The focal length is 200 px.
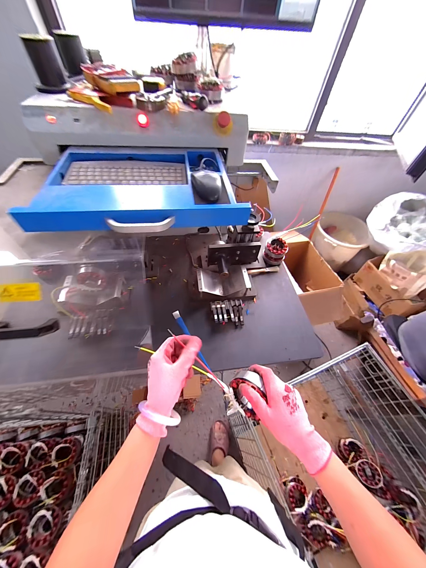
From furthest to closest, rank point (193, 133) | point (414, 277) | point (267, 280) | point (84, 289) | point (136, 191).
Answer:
1. point (414, 277)
2. point (267, 280)
3. point (84, 289)
4. point (193, 133)
5. point (136, 191)

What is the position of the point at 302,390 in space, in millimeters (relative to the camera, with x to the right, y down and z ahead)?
(525, 623, 1170)

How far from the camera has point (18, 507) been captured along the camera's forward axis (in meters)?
0.671

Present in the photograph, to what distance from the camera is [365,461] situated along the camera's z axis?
2.941 ft

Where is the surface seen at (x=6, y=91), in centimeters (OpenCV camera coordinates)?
(-143.1, -133.2, 138.7)

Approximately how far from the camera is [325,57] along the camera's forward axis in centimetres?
105.5

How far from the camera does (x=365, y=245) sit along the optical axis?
146.9 cm

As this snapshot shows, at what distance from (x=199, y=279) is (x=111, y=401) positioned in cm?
105.1

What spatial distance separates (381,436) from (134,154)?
1.473 metres

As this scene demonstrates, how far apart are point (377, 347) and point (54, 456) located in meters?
1.318

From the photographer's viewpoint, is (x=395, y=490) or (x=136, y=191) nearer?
(x=136, y=191)

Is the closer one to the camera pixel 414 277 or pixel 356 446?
pixel 356 446

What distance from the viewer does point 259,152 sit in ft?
4.160

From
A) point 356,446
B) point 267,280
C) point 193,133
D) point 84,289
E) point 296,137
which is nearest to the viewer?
point 193,133

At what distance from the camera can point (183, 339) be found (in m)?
0.366

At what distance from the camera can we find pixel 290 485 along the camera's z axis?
885 mm

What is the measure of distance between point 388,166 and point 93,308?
1.895 metres

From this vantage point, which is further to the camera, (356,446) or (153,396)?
(356,446)

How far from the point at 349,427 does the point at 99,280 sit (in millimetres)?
1374

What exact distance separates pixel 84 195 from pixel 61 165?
15.3 centimetres

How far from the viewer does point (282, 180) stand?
1.413 m

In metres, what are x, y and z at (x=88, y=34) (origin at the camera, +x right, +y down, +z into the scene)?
(-0.598, -1.199, 0.963)

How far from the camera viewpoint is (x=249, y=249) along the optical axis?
2.410 feet
